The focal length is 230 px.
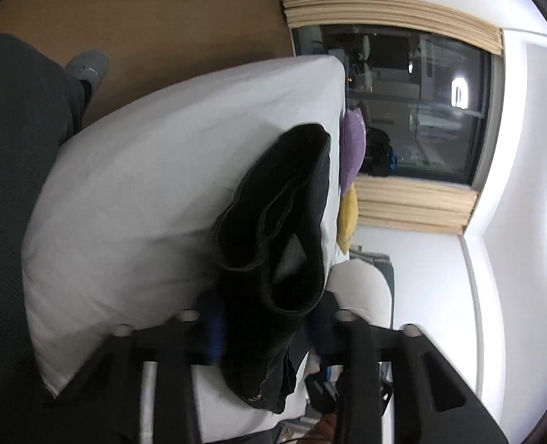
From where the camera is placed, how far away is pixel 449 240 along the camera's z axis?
3075 millimetres

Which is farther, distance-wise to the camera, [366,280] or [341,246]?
[341,246]

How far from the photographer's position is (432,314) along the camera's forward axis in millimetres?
2309

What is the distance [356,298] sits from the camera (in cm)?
105.7

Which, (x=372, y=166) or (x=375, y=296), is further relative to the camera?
(x=372, y=166)

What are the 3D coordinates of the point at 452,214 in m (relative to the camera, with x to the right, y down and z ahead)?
(2.983, -0.100, 2.956)

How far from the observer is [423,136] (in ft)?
8.987

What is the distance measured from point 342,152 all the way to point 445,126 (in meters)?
2.699

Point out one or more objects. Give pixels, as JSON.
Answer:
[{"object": "dark window", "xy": [414, 102]}, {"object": "white bed", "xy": [156, 183]}]

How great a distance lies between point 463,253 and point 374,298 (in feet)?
10.162

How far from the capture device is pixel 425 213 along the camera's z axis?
10.503ft

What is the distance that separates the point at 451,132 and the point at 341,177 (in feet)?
9.181

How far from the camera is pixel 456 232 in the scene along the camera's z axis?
311.5cm

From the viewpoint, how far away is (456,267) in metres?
2.669

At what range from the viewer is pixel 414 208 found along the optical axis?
3.237m

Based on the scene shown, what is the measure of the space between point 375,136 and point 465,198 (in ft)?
5.967

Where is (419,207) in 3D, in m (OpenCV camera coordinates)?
(2.367, -0.229, 3.182)
